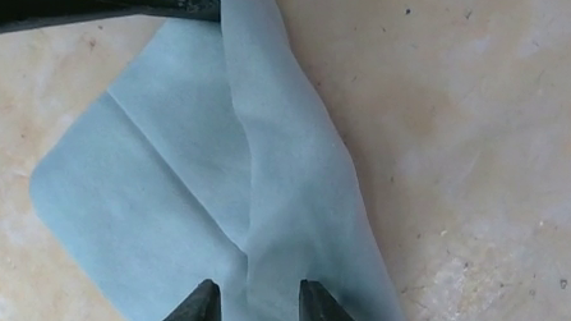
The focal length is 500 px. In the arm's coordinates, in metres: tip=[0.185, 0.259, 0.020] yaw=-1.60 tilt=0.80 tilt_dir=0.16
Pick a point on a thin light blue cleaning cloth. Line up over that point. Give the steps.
Thin light blue cleaning cloth: at (207, 168)
Where the gripper would land: (266, 283)
Offset right in the image ≈ -0.019 m
Offset up in the image ≈ 0.035 m
Image right, in the arm's axes = (cos(yaw), sin(yaw)) = (cos(-1.60), sin(-1.60)) = (-0.029, -1.000)
Image up, in the arm's axes = (-sin(yaw), cos(yaw)) = (1.000, -0.029)
Move = offset right * image right + offset up * image up = -0.019 * (-0.029, -1.000) + 0.035 * (1.000, -0.029) = (0.036, 0.018) m
Goal = tip + move = (0.185, 0.259) + (0.036, 0.018) = (0.221, 0.277) m
Length of the move = sqrt(0.036^2 + 0.018^2) = 0.040 m
Already lined up (within 0.02 m)? 0.040 >= 0.02, so no
